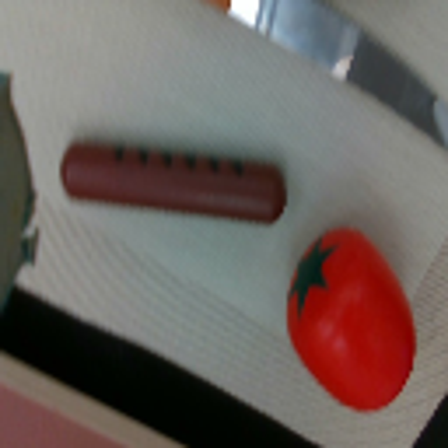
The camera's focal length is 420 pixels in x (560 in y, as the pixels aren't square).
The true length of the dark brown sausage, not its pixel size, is 4 in.
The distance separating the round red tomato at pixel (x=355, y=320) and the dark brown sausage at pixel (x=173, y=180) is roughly 4 in.
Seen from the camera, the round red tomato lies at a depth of 7 in.
